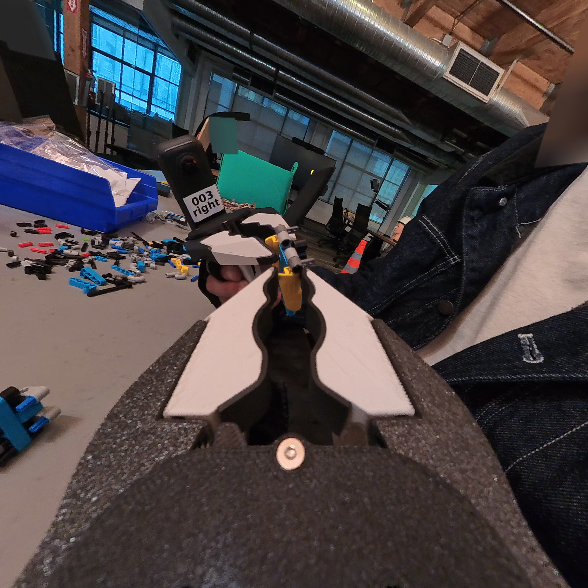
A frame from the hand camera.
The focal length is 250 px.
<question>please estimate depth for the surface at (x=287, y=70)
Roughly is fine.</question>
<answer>The camera is 487cm from the surface at (x=287, y=70).</answer>
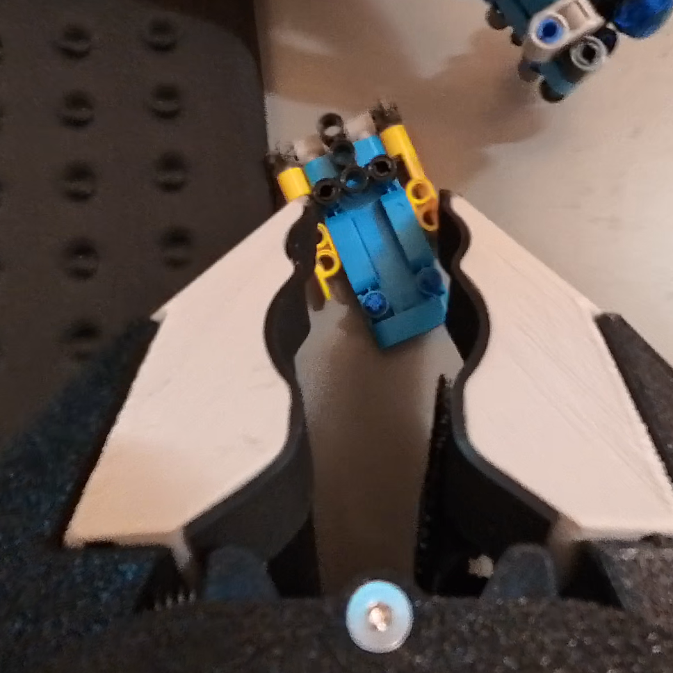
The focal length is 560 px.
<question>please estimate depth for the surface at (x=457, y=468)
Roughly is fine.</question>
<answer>The camera is 7cm from the surface at (x=457, y=468).</answer>
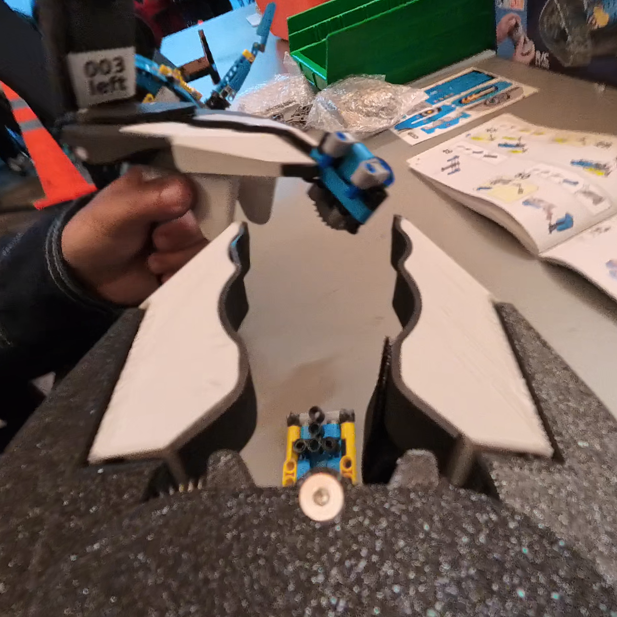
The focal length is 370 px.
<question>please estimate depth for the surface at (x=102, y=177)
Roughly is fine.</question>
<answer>The camera is 87cm from the surface at (x=102, y=177).</answer>
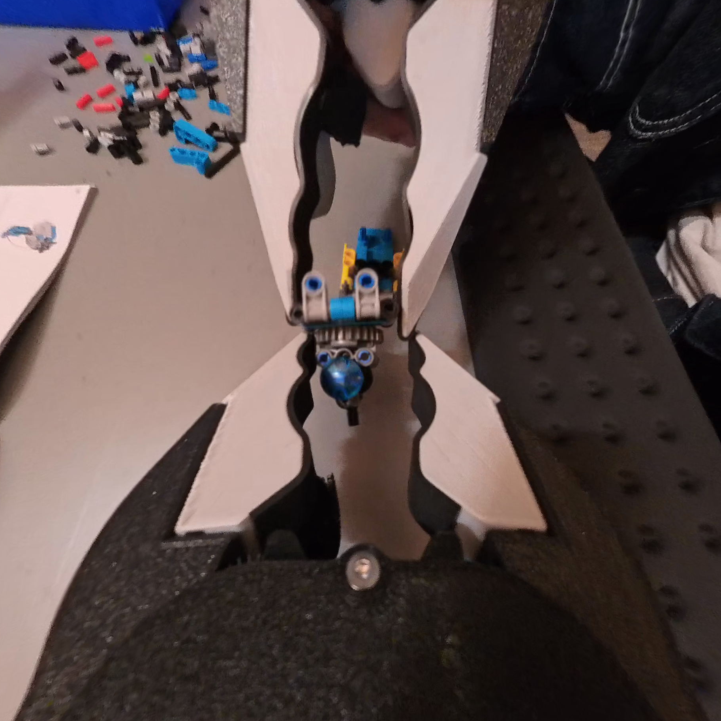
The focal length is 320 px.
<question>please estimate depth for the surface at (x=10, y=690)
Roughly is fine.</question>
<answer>The camera is 13cm from the surface at (x=10, y=690).</answer>
